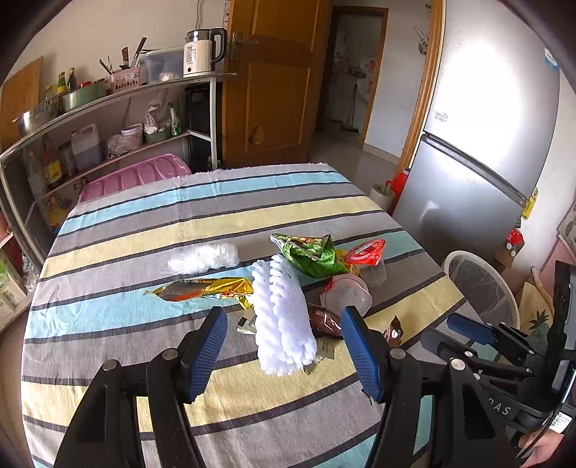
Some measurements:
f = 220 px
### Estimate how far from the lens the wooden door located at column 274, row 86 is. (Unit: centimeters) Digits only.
106.3

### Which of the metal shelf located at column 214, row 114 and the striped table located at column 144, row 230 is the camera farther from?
metal shelf

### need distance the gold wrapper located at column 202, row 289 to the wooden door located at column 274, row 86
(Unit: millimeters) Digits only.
1362

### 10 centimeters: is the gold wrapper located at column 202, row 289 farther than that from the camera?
yes

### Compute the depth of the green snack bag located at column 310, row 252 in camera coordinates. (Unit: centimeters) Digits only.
18.0

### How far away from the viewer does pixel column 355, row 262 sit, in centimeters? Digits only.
21.4

